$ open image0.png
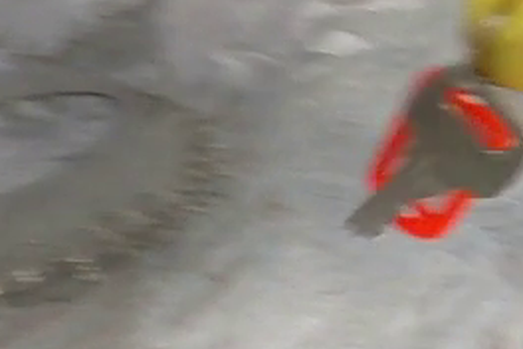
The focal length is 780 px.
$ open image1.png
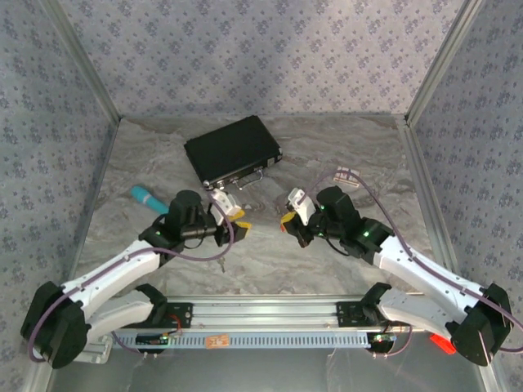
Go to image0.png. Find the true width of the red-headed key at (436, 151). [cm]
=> 2.2 cm.
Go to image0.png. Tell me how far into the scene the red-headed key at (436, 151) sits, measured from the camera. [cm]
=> 15.0 cm.
